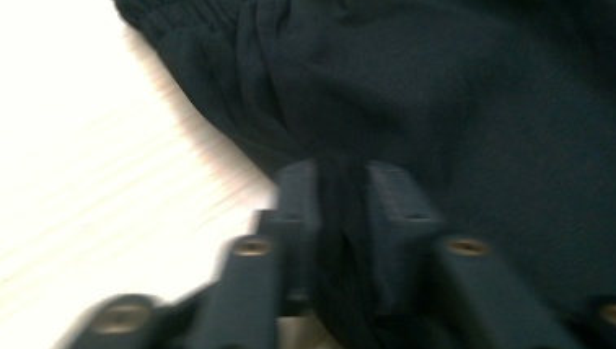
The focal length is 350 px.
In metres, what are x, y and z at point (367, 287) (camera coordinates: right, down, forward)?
(0.015, 0.028, 0.087)

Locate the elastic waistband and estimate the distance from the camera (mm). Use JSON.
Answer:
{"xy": [196, 15], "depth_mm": 164}

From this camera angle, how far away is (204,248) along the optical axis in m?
0.12

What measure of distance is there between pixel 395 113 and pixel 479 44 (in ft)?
0.23

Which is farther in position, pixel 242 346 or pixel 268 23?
pixel 268 23

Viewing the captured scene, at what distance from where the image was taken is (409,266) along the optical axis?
0.07 m

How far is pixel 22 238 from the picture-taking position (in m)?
0.11

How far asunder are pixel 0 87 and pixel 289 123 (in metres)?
0.12

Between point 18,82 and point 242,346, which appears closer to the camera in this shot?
point 242,346

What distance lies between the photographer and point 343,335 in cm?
8.8

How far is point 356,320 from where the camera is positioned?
0.09 meters

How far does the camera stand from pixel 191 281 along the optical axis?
110mm

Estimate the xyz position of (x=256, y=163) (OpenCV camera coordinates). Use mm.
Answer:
(-18, -4, 125)

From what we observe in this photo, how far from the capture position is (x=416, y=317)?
7.5 cm

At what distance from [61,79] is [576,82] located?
0.758 feet

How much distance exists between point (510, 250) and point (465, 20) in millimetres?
117

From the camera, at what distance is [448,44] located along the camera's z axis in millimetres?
164

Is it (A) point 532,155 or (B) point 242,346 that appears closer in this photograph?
(B) point 242,346
